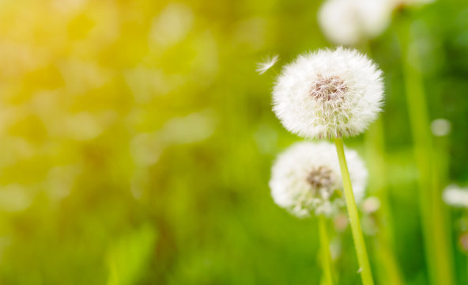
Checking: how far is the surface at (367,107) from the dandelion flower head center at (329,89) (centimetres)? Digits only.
1.7

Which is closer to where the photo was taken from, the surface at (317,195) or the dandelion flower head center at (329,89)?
dandelion flower head center at (329,89)

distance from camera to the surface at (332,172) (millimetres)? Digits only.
323

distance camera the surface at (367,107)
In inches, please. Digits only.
10.4

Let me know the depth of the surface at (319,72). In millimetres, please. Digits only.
276

